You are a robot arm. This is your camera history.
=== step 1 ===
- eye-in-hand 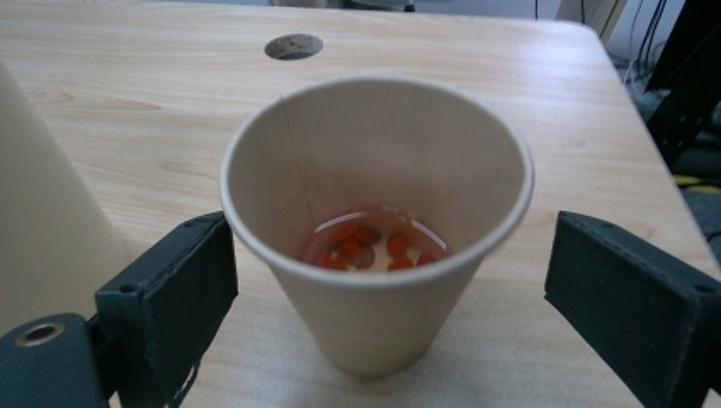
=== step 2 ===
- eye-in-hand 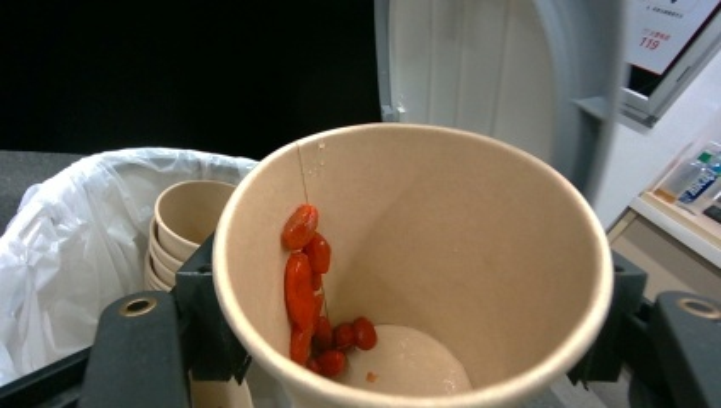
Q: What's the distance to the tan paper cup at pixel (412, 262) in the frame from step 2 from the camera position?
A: 13.2 cm
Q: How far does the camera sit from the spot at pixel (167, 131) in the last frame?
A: 83.1 cm
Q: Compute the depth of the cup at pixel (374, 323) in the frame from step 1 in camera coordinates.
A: 8.6 cm
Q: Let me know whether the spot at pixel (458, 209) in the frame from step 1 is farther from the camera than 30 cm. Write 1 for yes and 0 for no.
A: 0
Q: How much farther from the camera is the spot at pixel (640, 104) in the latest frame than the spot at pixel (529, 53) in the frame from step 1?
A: 86.3 cm
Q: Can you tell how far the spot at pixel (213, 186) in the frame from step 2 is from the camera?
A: 26.8 cm
